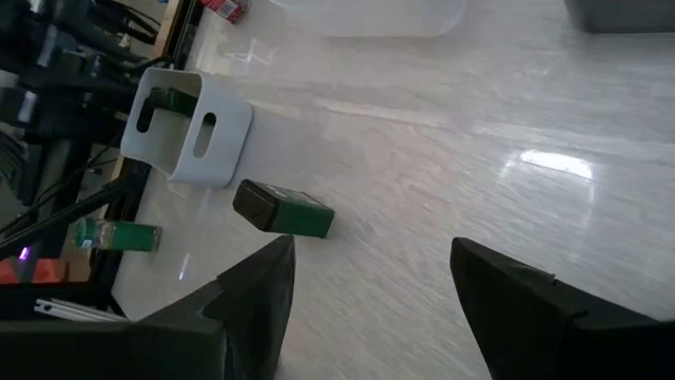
Range to the spot at (360, 136)? Measure in metres. Roughly 0.349 m from the viewpoint.
How far into the scene is the spot at (484, 308), counting from the camera? Measure in metres. I'd say 0.087 m.
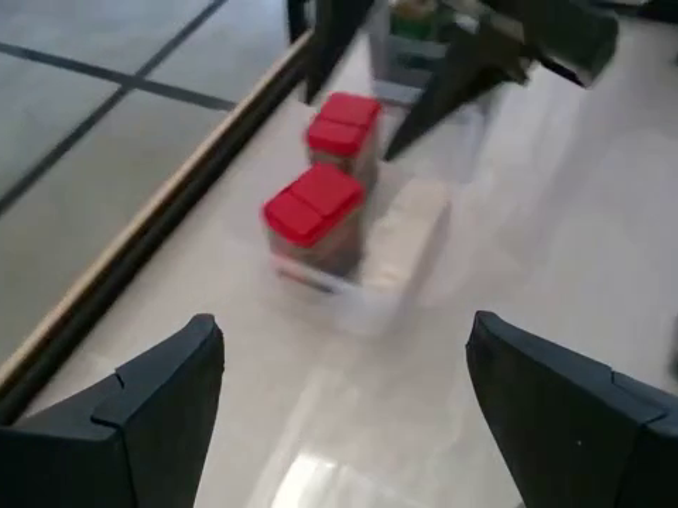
Range to the spot at (355, 268)? Measure in metres. Roughly 0.376 m from the viewpoint.
How far into the scene is the spot at (175, 226), counting from the camera? Measure in metres. I'd say 0.408 m.
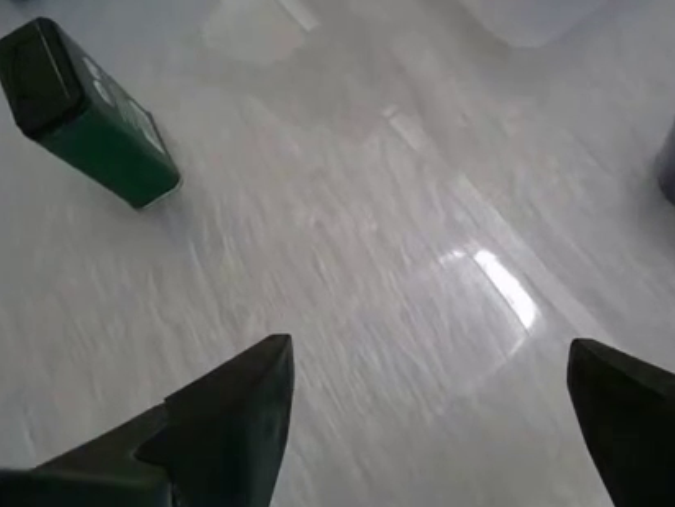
Range to the spot at (651, 278)? Measure in metres. Roughly 0.232 m from the viewpoint.
How far into the scene is the spot at (453, 335), counting from the camera? Measure in metres. I'd say 0.246 m.
